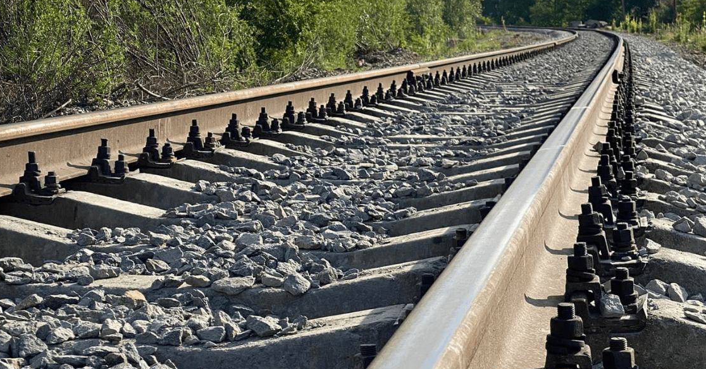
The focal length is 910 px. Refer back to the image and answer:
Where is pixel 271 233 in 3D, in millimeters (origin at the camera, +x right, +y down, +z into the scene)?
(-334, 201, 3723)

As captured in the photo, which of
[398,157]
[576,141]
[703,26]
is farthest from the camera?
[703,26]

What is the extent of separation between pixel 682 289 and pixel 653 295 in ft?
0.63

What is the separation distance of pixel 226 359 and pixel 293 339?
0.19 metres

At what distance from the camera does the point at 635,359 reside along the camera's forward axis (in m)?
2.39

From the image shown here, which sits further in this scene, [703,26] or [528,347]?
[703,26]

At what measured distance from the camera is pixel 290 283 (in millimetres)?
2931

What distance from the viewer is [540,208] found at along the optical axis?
2.99 meters

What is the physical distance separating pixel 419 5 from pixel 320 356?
29189 millimetres

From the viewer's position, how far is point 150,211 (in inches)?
165

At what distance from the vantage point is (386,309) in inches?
106

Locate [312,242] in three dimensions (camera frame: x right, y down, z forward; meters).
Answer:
(-0.16, 0.23, 3.58)

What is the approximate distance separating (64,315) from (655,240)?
223 centimetres

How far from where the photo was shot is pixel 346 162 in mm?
5835

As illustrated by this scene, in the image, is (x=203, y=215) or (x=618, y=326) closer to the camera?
(x=618, y=326)

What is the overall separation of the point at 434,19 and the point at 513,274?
29316 mm

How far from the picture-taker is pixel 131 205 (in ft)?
13.9

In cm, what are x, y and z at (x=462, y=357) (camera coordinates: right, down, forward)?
(20, 31, 164)

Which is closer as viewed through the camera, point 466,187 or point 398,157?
point 466,187

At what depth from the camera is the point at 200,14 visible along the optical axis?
36.8ft

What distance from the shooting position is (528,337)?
2.17 m

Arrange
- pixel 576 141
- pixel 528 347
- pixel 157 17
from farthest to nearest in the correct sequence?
pixel 157 17, pixel 576 141, pixel 528 347

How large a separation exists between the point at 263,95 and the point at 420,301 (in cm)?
544
